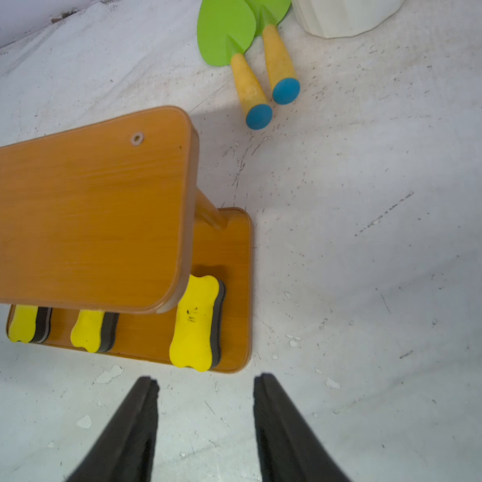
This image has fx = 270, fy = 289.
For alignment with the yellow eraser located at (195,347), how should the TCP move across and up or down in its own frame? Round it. 1 centimeter left, 8 centimeters down
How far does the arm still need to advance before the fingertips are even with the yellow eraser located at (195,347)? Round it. 9 centimeters
